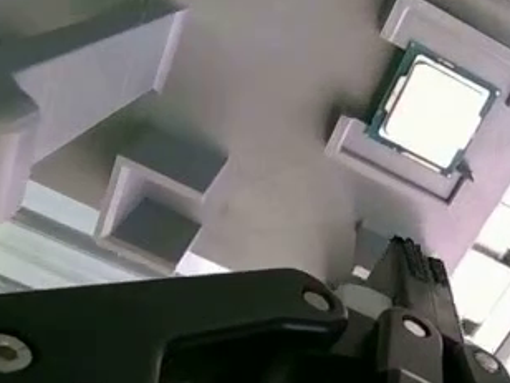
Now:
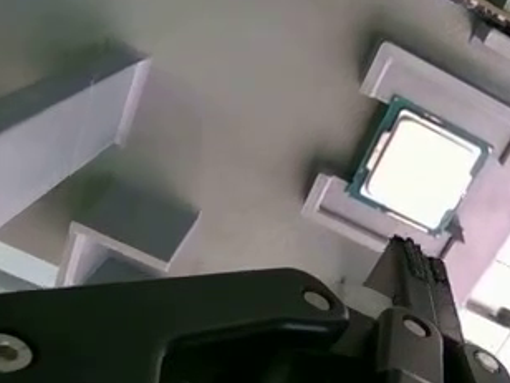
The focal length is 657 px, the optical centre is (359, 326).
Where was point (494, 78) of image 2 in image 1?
[501, 24]
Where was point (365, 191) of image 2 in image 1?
[383, 132]
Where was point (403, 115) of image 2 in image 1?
[418, 59]
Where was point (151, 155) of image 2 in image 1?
[185, 100]
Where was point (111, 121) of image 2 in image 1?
[150, 67]
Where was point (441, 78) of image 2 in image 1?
[453, 24]
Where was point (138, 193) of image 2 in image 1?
[172, 136]
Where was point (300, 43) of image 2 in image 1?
out of view
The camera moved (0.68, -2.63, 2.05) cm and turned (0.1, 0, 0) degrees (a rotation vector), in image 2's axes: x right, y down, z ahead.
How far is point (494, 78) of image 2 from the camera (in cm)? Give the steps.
Match in image 1: (501, 24)
Lens distortion: small
Corrected for the turn = (501, 24) rotated by (-0.1, 0, 0) degrees = (501, 25)
Shift in y = 25 - 78 = -53 px
Pixels from centre = 25 - 326 = -301 px
Depth = (focal length * move down - pixels from centre * move ahead) / shift = (657 * (-2.63) - (-301) * 2.05) / (-53) = (-1727.91 - (-617.05)) / (-53) = -1110.86 / (-53) = 21.0 cm
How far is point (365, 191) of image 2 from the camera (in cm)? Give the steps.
Match in image 1: (383, 132)
Lens distortion: small
Corrected for the turn = (383, 132) rotated by (-0.1, 0, 0) degrees = (383, 133)
Shift in y = 133 - 191 = -58 px
Pixels from centre = 133 - 326 = -193 px
Depth = (focal length * move down - pixels from centre * move ahead) / shift = (657 * (-2.63) - (-193) * 2.05) / (-58) = (-1727.91 - (-395.65)) / (-58) = -1332.26 / (-58) = 23.0 cm
